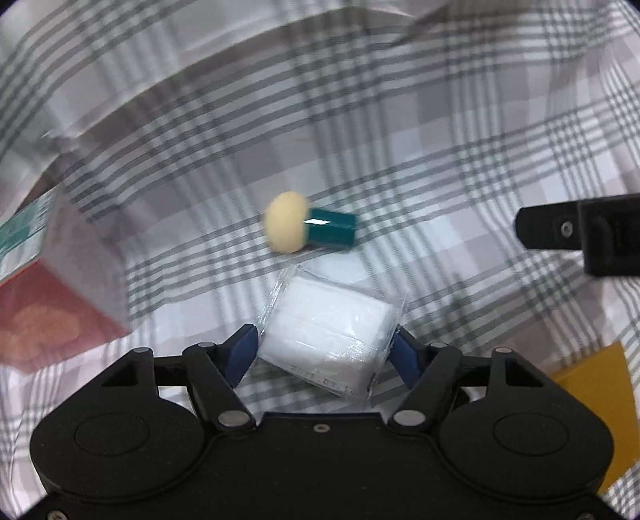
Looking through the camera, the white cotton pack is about 14.2 cm away.
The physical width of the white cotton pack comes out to 6.7 cm.
